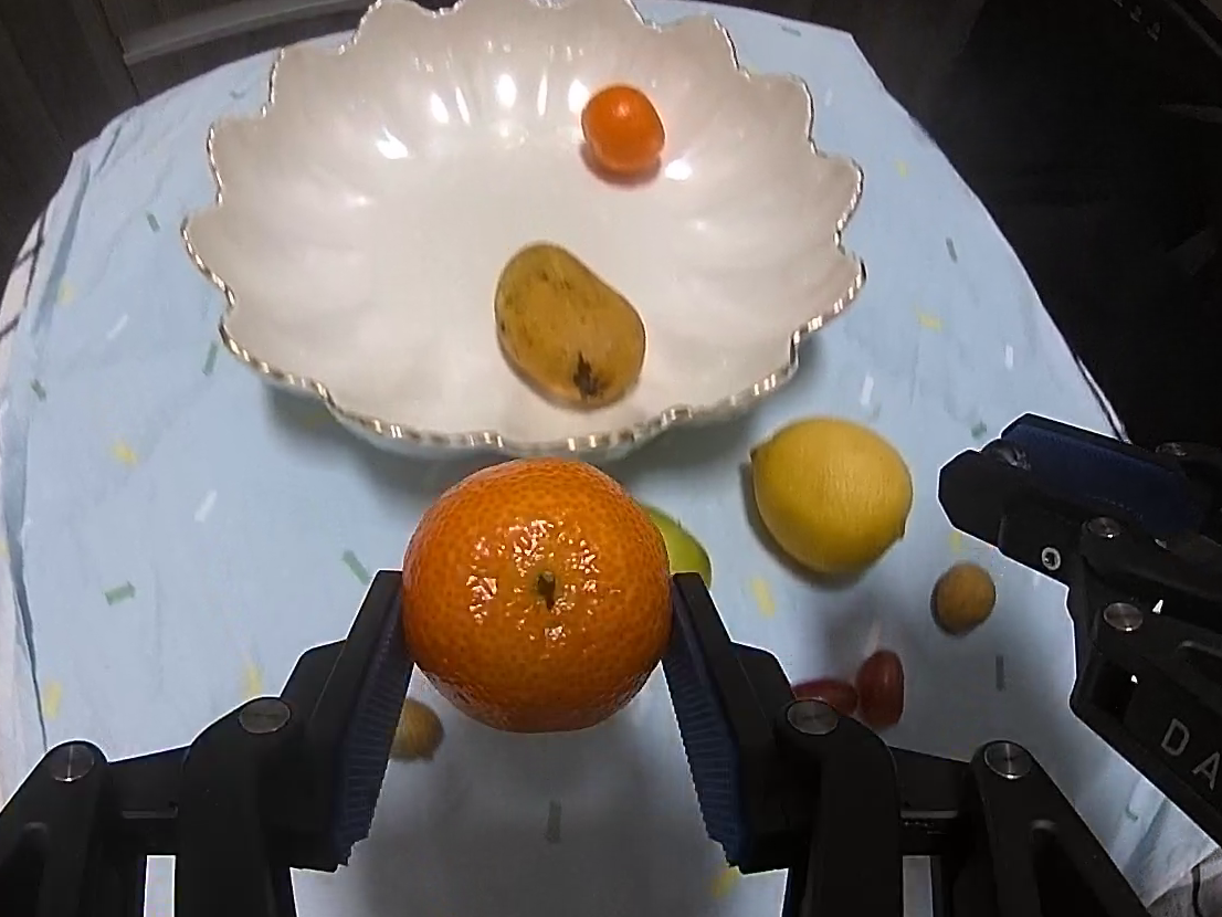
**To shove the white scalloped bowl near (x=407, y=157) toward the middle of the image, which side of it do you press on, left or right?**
left

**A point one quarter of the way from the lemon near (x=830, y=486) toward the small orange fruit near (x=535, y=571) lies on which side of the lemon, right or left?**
left

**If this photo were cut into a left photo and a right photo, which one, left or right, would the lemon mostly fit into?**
right

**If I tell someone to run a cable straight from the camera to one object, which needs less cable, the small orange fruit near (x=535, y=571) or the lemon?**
the small orange fruit

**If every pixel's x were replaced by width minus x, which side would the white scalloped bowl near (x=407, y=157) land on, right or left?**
right

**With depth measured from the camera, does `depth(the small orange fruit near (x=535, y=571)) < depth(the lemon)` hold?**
yes

